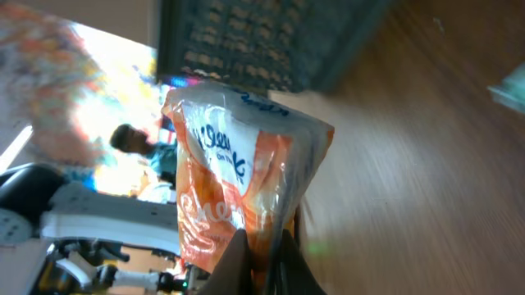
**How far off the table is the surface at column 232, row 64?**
Its height is 17.0cm.

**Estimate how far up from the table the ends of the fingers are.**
I'd estimate 17.8cm.

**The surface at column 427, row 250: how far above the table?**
Its height is 0.0cm.

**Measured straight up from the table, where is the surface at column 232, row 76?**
Its height is 16.4cm.

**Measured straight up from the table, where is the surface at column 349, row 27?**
Its height is 3.2cm.

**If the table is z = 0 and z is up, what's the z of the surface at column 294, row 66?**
It's 7.8cm up.

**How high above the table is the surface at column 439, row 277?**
Its height is 0.0cm.

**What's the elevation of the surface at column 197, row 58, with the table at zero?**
Its height is 22.0cm.

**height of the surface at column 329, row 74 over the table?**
It's 1.8cm up.

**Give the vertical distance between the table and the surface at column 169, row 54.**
Its height is 25.7cm.

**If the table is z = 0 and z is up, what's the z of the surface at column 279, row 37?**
Its height is 11.9cm.

